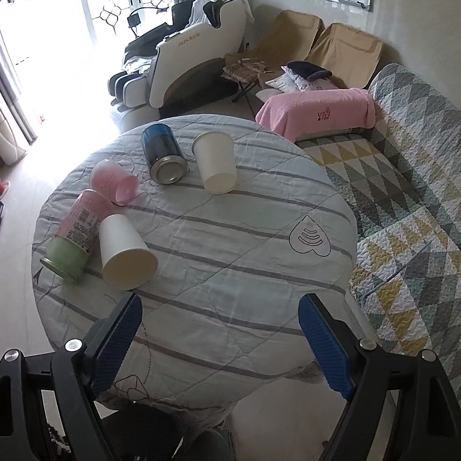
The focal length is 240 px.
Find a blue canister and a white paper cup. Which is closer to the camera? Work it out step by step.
Blue canister: at (168, 165), depth: about 37.1 cm
White paper cup: at (129, 263), depth: about 27.3 cm
Depths: 27.3 < 37.1
Answer: white paper cup
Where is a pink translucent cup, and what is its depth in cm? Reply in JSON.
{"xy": [109, 177], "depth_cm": 35.1}
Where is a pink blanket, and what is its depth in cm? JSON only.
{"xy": [306, 112], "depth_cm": 84.5}
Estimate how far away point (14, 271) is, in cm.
113.6
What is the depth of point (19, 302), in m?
1.024
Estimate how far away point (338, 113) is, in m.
0.894
